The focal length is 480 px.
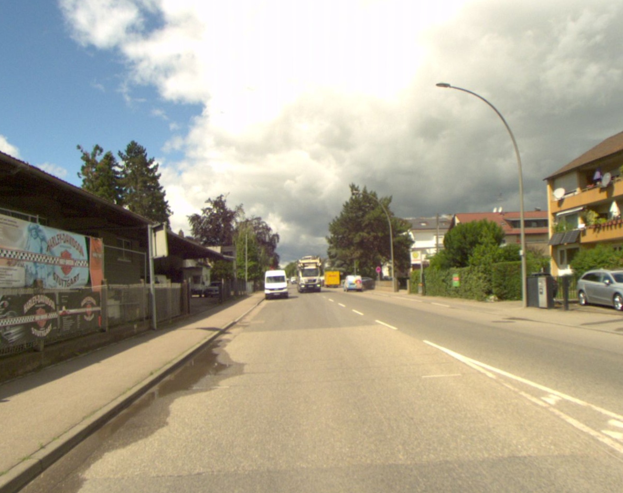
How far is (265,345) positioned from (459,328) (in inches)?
246

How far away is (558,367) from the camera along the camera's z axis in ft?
27.6

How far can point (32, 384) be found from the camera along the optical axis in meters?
7.39

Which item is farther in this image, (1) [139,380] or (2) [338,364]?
(2) [338,364]

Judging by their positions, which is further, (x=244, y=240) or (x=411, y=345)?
(x=244, y=240)

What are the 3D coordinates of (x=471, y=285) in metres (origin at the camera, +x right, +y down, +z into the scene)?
(9.05, 2.30, 27.37)

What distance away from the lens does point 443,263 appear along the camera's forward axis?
3225 cm

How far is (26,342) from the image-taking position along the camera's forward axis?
752cm

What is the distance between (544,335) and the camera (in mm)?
12877

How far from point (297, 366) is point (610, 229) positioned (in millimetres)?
31523

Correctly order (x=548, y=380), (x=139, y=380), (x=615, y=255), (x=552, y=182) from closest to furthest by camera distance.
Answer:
(x=548, y=380)
(x=139, y=380)
(x=615, y=255)
(x=552, y=182)

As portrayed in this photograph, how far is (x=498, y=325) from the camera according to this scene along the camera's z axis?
15.8 m

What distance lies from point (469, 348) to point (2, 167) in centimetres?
1087

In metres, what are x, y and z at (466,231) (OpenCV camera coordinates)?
(9.18, -0.80, 28.82)

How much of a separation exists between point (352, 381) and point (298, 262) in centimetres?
5451

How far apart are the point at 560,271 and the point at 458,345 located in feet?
108

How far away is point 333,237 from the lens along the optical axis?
5979cm

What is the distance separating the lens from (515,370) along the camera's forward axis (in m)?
8.01

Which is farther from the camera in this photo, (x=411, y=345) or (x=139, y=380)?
(x=411, y=345)

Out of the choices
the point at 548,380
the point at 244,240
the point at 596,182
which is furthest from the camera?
the point at 244,240

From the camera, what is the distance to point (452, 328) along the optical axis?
1486 centimetres

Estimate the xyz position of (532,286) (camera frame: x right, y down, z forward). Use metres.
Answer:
(9.32, 1.77, 20.39)

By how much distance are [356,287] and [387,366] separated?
4456 centimetres
